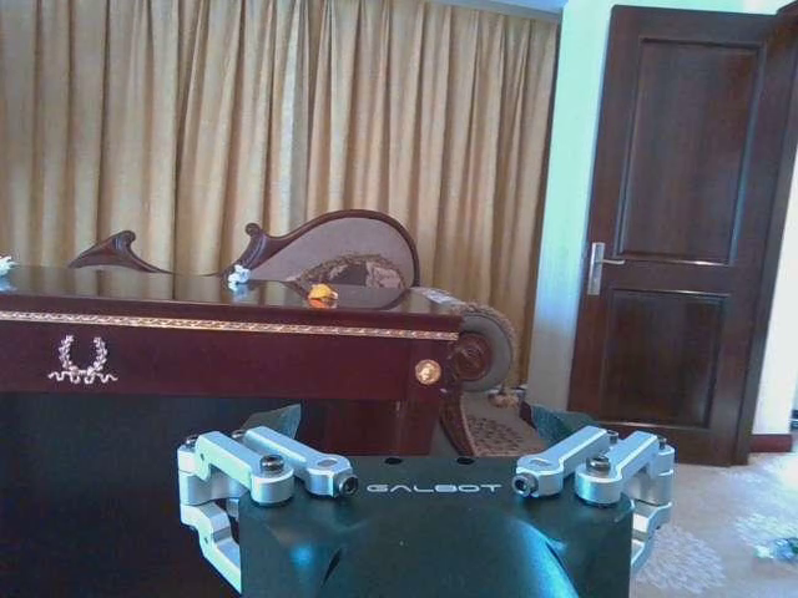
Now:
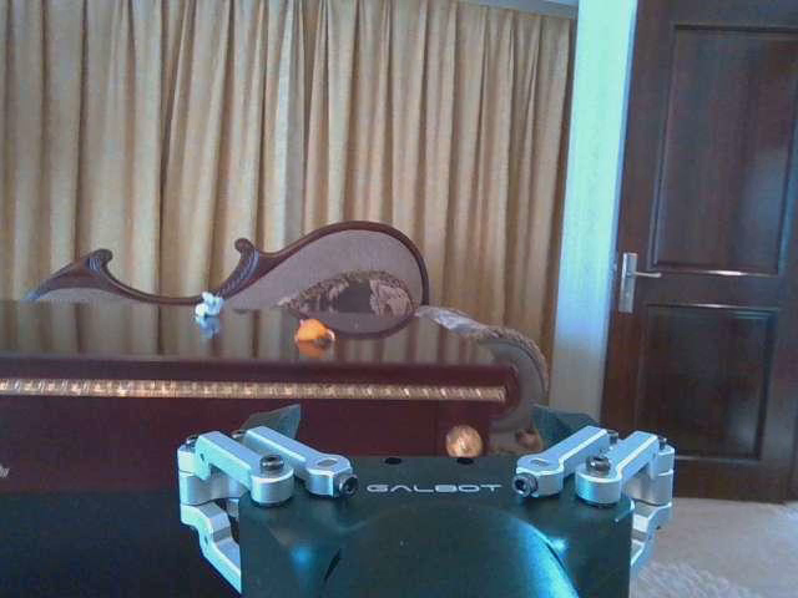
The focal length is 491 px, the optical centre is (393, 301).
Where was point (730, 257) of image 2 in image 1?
[687, 247]
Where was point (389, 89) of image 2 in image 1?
[387, 86]
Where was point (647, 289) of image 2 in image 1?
[613, 275]
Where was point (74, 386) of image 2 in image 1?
[160, 323]
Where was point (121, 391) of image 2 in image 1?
[192, 328]
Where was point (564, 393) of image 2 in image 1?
[540, 369]
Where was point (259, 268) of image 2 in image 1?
[267, 250]
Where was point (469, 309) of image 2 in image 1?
[457, 291]
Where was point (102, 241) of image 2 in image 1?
[121, 224]
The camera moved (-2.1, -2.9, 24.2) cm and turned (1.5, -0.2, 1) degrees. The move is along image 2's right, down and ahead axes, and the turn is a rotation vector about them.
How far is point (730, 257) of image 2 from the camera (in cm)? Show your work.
In image 1: (687, 247)
Lens distortion: small
With the camera's turn undone = (687, 247) rotated by (-1.5, 0.2, -1) degrees = (688, 255)
Disparity in x = 688 - 730 = -42 px
Pixels from centre = 688 - 393 = 295 px
Depth = (focal length * move right - pixels from centre * move ahead) / disparity = (491 * (-2.1) - 295 * 24.2) / (-42) = (-1031.1 - 7139) / (-42) = -8170.1 / (-42) = 194.5 cm
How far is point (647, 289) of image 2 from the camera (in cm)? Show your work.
In image 1: (613, 275)
Lens distortion: small
With the camera's turn undone = (613, 275) rotated by (-1.5, 0.2, -1) degrees = (614, 284)
Disparity in x = 614 - 647 = -33 px
Pixels from centre = 614 - 393 = 221 px
Depth = (focal length * move right - pixels from centre * move ahead) / disparity = (491 * (-2.1) - 221 * 24.2) / (-33) = (-1031.1 - 5348.2) / (-33) = -6379.3 / (-33) = 193.3 cm
